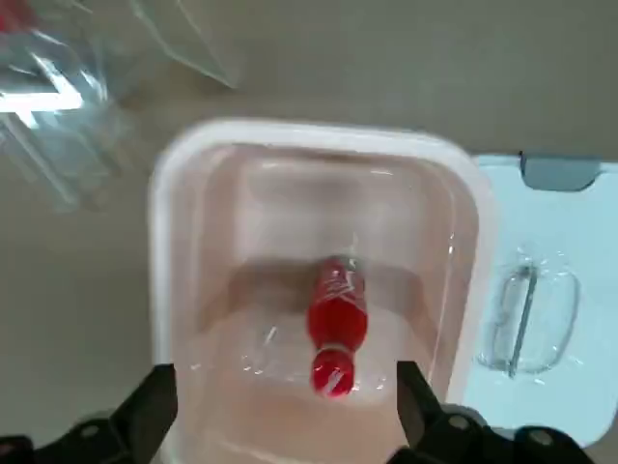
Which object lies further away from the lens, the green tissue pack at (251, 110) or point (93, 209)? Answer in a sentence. The camera can't see the green tissue pack from here.
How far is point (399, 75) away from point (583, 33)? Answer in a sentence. The Euclidean distance from point (399, 75) to point (583, 33) measures 161 mm.
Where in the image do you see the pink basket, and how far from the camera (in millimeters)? (319, 132), 240 mm
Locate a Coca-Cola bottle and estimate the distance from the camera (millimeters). (339, 314), 291 mm
